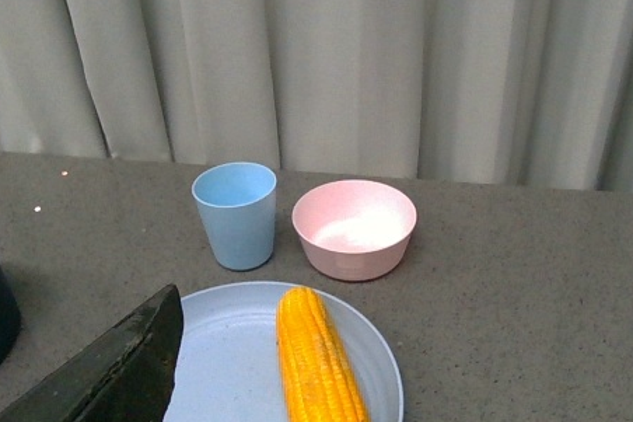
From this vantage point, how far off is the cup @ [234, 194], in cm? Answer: 55.3
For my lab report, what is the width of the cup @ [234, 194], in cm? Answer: 6.7
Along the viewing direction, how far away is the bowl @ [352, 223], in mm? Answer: 590
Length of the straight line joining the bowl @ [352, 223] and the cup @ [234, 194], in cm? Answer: 12.6
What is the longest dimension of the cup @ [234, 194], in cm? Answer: 10.3
